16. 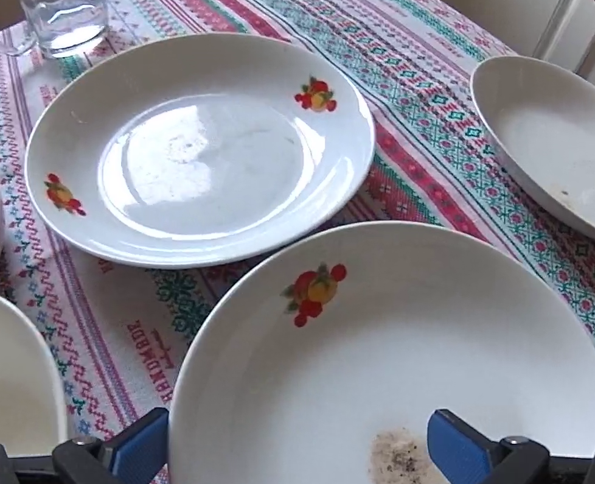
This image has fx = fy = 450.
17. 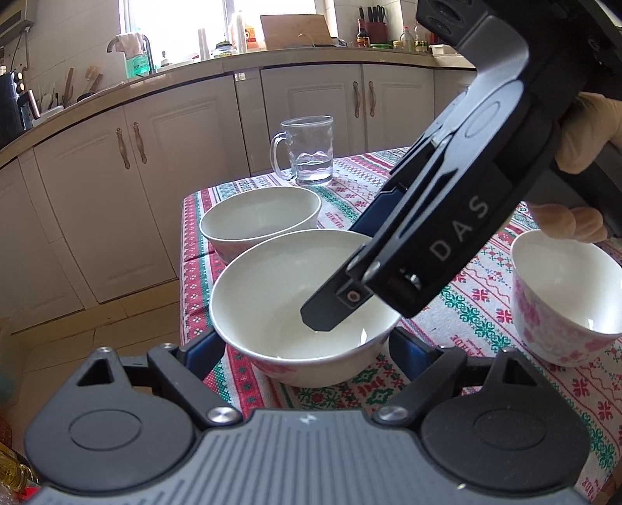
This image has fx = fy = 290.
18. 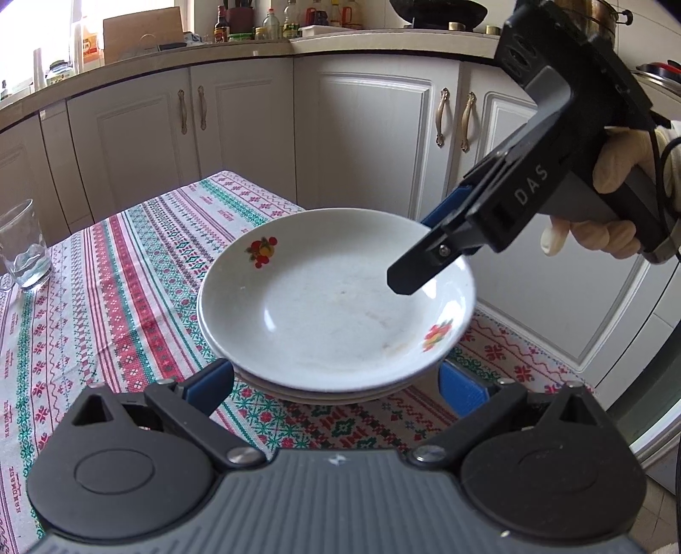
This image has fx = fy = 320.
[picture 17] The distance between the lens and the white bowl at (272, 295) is 0.19 metres.
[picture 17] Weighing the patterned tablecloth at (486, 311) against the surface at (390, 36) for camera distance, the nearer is the patterned tablecloth at (486, 311).
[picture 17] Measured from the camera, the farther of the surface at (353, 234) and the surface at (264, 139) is the surface at (264, 139).
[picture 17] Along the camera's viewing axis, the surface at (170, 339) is 0.94 metres out.
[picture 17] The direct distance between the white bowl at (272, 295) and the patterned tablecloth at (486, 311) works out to 0.16 metres.
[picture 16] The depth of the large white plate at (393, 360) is 0.18 metres.
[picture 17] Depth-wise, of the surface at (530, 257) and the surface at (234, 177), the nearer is the surface at (530, 257).
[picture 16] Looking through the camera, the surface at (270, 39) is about 0.27 metres away.
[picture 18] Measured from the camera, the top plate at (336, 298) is 0.23 metres away.
